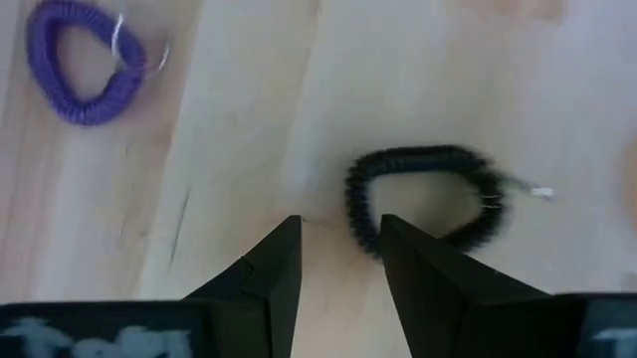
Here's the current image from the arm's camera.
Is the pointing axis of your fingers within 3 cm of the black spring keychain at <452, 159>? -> no
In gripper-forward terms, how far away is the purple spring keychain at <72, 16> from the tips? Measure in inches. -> 1.5 in
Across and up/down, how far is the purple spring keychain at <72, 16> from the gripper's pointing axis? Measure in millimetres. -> left 103 mm; up 71 mm
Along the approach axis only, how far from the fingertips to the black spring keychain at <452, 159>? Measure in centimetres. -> 0.9 cm
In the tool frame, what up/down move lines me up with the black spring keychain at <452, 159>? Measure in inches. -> up 0.9 in
